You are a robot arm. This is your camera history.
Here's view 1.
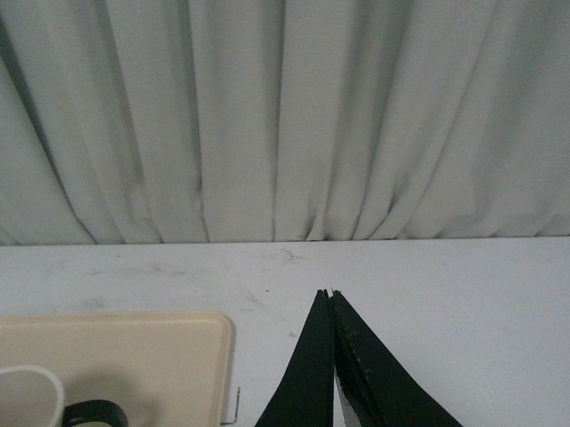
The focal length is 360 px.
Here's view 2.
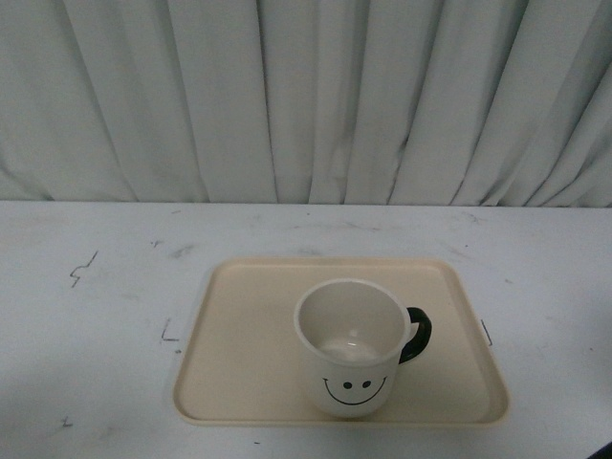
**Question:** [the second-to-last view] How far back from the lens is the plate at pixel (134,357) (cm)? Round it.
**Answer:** 39 centimetres

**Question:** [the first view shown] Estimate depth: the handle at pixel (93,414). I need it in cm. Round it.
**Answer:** 26 centimetres

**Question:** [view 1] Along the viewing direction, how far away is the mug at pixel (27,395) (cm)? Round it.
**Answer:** 28 centimetres

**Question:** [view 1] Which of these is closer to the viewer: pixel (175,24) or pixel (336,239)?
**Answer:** Pixel (175,24)

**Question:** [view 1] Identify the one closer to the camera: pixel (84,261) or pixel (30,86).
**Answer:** Pixel (30,86)

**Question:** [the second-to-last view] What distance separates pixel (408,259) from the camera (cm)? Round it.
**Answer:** 54 centimetres

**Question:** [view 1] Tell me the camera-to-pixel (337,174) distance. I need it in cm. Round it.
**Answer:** 49 centimetres

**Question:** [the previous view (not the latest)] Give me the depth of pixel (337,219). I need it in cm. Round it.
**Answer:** 54 centimetres

